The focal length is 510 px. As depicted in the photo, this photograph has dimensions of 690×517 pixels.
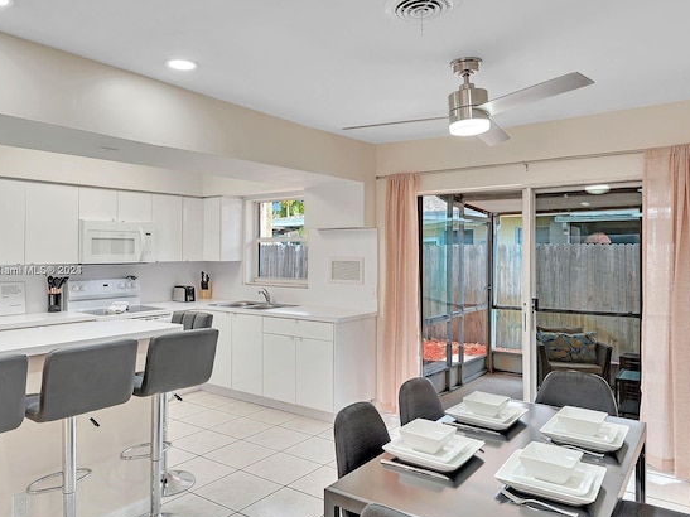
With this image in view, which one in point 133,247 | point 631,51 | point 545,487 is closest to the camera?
point 545,487

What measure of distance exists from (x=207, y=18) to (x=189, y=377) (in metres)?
1.81

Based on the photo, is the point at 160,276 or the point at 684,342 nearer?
the point at 684,342

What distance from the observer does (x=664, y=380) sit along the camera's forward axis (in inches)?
142

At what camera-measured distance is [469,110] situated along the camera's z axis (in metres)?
2.66

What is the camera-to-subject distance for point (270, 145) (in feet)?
12.6

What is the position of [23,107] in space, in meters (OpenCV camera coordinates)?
(-1.54, -0.72, 2.42)

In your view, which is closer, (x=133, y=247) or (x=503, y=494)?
(x=503, y=494)

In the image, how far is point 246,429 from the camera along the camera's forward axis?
452 centimetres

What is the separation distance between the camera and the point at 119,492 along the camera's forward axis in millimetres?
2947

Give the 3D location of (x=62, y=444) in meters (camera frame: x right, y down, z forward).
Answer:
(-1.50, 0.99, 2.65)

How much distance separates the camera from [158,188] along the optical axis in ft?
18.2

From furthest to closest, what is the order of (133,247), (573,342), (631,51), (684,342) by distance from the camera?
(133,247) > (573,342) > (684,342) > (631,51)

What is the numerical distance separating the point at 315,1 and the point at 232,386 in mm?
4141

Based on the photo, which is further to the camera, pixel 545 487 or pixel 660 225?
pixel 660 225

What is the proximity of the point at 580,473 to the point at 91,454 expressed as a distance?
2.51 m

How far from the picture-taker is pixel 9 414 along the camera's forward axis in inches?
77.8

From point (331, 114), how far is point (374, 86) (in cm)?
66

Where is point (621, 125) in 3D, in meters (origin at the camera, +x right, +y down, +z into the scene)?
(1.98, -0.95, 3.80)

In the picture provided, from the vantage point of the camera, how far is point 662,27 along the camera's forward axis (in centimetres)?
245

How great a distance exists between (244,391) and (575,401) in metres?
3.42

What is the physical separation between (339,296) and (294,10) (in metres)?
3.37

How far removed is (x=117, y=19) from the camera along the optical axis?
2275 millimetres
